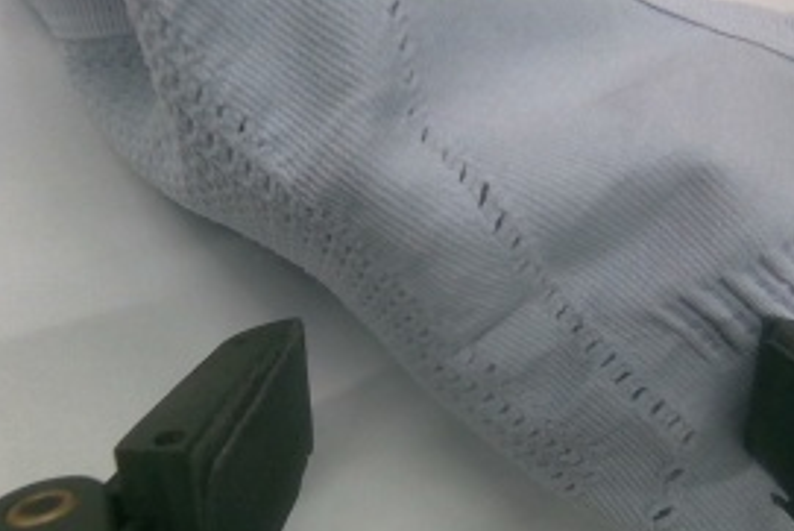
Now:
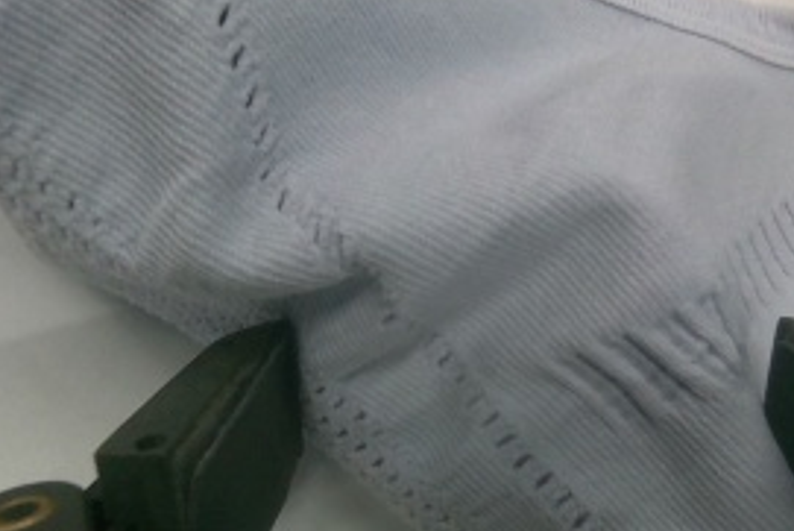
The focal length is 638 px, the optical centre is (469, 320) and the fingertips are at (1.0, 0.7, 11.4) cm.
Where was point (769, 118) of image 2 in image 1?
out of view
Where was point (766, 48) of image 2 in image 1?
out of view
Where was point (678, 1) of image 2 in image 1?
[717, 11]
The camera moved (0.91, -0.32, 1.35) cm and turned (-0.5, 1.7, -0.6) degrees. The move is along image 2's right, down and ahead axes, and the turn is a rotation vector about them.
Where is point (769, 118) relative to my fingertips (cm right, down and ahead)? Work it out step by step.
In image 1: out of view, so can't triangulate
Depth by eye ≈ 11.8 cm
Right of the camera = (x - centre x) × depth / focal length = (769 - 469) × 11.8 / 638 = 5.5 cm
Down from the camera = (y - centre y) × depth / focal length = (118 - 320) × 11.8 / 638 = -3.7 cm
From the fingertips = (right, down, depth) - fingertips = (5.5, -3.7, 11.8) - (1.0, 0.7, 11.4) = (4.5, -4.4, 0.4) cm
Between the fingers? no
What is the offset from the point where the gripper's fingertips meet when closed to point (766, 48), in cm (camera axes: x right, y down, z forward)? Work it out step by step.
In image 1: out of view, so can't triangulate
Depth by eye ≈ 12.1 cm
Right of the camera = (x - centre x) × depth / focal length = (766 - 469) × 12.1 / 638 = 5.6 cm
Down from the camera = (y - centre y) × depth / focal length = (48 - 320) × 12.1 / 638 = -5.2 cm
From the fingertips = (right, down, depth) - fingertips = (5.6, -5.2, 12.1) - (1.0, 0.7, 11.4) = (4.6, -5.9, 0.7) cm
Between the fingers? no
